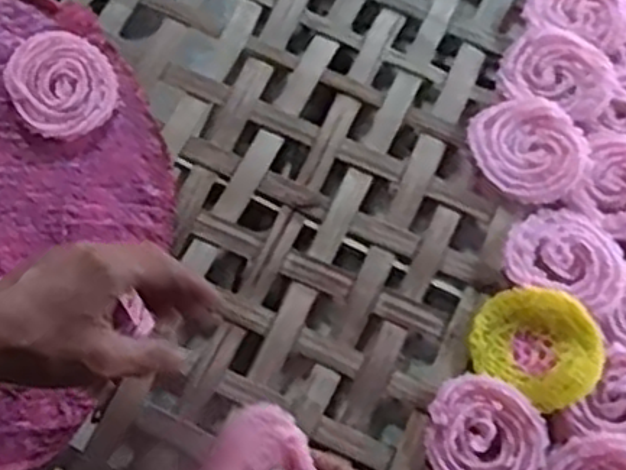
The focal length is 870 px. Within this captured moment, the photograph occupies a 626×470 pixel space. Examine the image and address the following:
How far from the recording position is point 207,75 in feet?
2.023

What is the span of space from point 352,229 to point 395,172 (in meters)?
0.053

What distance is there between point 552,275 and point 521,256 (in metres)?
0.023

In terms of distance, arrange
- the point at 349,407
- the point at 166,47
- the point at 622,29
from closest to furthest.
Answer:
1. the point at 349,407
2. the point at 166,47
3. the point at 622,29

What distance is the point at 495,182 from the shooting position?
24.76 inches

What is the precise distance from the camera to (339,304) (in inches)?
22.80

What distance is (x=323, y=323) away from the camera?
58.1 centimetres

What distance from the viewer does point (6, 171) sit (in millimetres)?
559

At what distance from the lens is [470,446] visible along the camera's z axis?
559 millimetres

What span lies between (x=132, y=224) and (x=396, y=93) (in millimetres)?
214

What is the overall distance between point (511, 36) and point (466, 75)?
4.8 centimetres

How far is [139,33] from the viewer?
0.618 metres

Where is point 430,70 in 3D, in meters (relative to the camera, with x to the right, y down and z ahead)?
(0.079, -0.116, 0.661)

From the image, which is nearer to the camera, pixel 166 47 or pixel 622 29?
pixel 166 47

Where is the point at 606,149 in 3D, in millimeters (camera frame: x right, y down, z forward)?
(192, -56, 646)

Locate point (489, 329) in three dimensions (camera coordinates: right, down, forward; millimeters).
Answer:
(109, 61, 587)

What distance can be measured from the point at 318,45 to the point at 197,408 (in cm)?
27.3

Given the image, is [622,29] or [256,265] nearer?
[256,265]

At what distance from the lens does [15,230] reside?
0.547 m

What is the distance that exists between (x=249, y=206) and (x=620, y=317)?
245 millimetres

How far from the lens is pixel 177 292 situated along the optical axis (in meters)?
0.478

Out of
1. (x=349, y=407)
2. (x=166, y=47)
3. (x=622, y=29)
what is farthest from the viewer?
(x=622, y=29)
